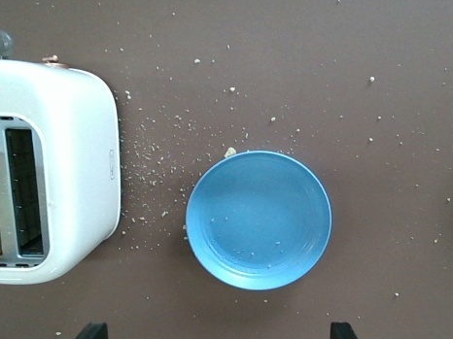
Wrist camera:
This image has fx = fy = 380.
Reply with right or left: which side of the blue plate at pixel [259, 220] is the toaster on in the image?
left

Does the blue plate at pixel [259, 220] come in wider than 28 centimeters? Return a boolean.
false

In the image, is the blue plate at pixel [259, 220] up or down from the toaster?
down

